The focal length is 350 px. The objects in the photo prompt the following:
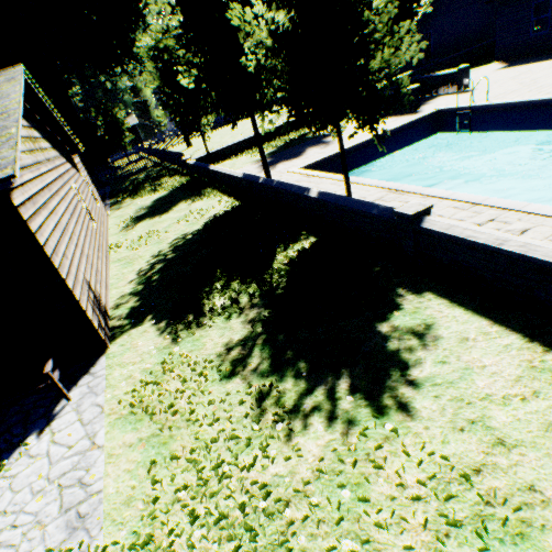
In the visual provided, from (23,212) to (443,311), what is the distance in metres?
6.80

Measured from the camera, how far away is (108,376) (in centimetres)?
598

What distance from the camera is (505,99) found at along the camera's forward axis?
15470mm

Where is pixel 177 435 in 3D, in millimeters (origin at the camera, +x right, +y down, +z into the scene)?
(-1316, 2129, 4405)

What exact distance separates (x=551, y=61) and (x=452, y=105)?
21.4 ft

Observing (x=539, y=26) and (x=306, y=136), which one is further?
(x=539, y=26)

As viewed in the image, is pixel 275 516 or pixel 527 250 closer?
pixel 275 516

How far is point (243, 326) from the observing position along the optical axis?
20.6 feet

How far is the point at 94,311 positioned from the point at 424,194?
26.7ft

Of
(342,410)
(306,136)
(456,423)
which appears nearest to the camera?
(456,423)

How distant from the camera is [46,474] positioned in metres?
4.35

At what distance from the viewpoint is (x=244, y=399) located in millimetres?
4686

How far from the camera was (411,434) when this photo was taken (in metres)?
3.69

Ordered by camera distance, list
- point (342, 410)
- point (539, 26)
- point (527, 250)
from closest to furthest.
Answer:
1. point (342, 410)
2. point (527, 250)
3. point (539, 26)

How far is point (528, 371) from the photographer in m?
4.05

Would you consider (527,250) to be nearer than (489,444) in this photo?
No

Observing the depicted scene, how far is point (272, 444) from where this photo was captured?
396 centimetres

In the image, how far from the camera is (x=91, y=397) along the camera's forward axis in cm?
557

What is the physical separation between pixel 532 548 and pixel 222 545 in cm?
252

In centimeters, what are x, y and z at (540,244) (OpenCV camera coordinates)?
(317, -35, 461)

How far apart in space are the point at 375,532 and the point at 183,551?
1.82m

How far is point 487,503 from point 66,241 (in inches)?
326

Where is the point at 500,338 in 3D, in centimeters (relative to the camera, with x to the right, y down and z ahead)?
(275, 80, 457)
